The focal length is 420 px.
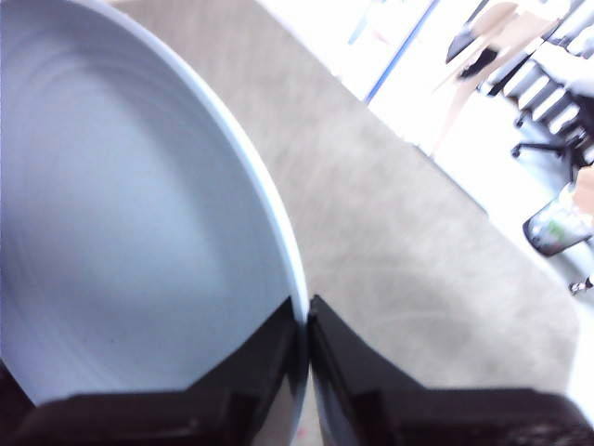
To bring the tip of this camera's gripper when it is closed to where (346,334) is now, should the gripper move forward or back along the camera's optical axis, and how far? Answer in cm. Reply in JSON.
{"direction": "back", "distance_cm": 2.2}

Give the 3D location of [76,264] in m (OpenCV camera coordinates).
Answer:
(-0.093, 0.017, 0.173)

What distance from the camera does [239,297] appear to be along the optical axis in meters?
0.15

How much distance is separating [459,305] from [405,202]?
0.16 meters

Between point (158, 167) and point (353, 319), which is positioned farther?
point (353, 319)

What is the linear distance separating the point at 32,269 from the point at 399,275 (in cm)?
42.2

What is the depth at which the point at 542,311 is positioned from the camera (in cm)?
60.9

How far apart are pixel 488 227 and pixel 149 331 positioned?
0.61 m

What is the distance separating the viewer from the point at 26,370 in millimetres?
193

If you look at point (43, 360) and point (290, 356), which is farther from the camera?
point (43, 360)

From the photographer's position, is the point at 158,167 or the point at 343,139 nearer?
the point at 158,167

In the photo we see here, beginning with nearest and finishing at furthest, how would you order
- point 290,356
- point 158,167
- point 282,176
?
1. point 290,356
2. point 158,167
3. point 282,176

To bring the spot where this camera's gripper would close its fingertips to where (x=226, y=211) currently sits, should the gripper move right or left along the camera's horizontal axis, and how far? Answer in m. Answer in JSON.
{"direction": "left", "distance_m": 0.027}

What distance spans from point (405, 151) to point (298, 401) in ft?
2.02

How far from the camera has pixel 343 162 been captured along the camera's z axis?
0.60 meters

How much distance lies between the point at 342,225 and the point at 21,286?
38.9 cm

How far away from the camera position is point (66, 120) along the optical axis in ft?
0.50

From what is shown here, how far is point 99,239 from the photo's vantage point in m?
0.17

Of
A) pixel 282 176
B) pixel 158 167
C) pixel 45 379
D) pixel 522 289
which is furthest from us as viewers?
pixel 522 289

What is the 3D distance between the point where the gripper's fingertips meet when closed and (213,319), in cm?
4.8

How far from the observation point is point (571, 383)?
0.56 m

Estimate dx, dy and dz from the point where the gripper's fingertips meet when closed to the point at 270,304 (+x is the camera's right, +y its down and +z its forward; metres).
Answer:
(-0.012, -0.003, 0.017)

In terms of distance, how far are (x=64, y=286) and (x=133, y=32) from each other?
0.376ft

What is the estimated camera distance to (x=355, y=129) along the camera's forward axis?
2.163ft

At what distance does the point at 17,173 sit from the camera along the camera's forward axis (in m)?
0.17

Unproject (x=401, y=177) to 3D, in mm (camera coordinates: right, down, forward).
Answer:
(148, -69, 642)

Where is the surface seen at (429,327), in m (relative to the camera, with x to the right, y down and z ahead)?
(0.149, 0.124, 0.503)
